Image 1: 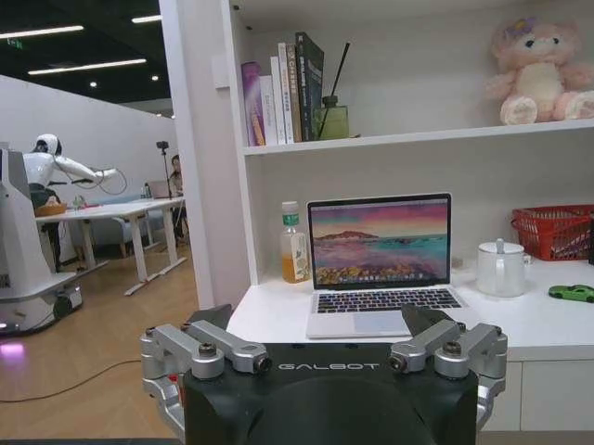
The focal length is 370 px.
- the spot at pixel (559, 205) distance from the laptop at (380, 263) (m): 0.65
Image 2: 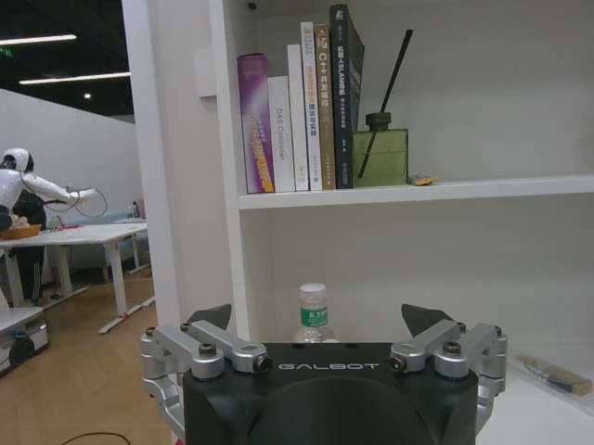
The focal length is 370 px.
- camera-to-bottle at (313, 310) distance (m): 0.54
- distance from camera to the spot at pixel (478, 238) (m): 0.72
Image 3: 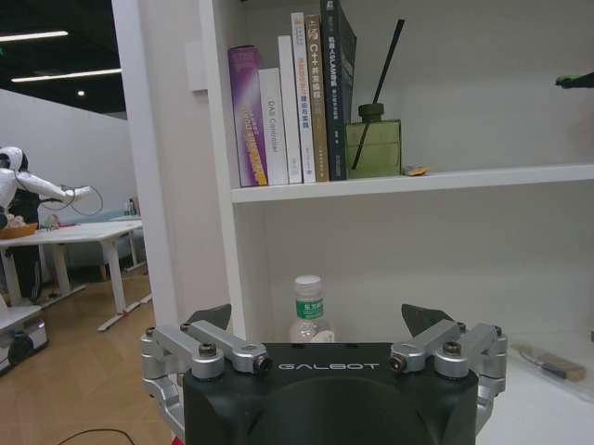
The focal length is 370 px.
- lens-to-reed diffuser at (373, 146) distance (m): 0.59
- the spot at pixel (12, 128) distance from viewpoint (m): 3.49
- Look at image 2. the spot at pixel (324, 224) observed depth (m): 0.74
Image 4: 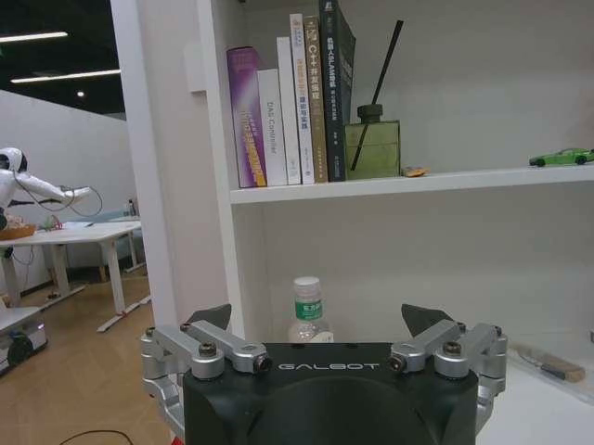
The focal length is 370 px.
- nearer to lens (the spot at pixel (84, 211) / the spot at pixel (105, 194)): spot at pixel (84, 211)
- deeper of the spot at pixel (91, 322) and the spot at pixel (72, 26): spot at pixel (72, 26)
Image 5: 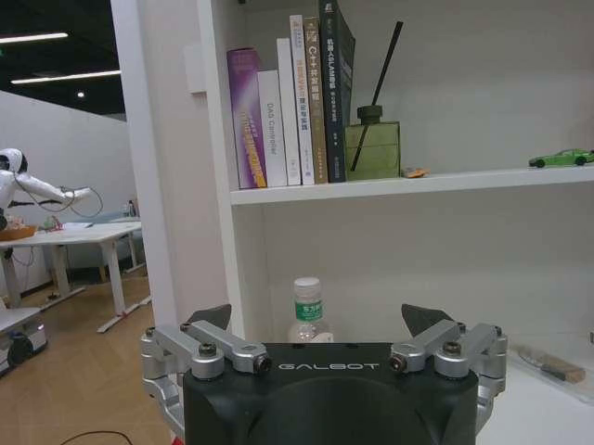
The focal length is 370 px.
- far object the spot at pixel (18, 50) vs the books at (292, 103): spot at pixel (18, 50)
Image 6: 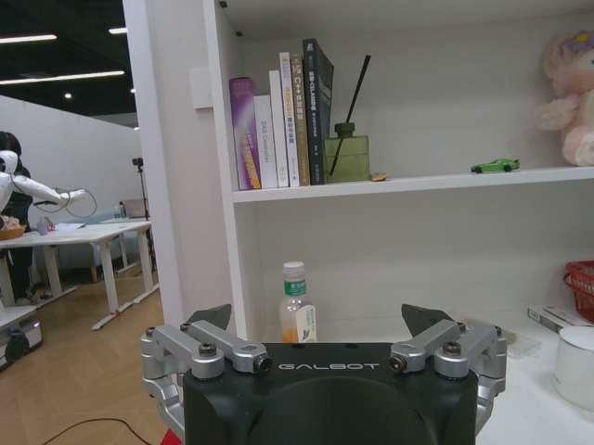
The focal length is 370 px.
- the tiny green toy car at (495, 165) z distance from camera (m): 0.68
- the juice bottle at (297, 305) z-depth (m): 0.67
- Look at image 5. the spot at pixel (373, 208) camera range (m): 0.73
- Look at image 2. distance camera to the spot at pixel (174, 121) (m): 0.74
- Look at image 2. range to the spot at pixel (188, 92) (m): 0.73
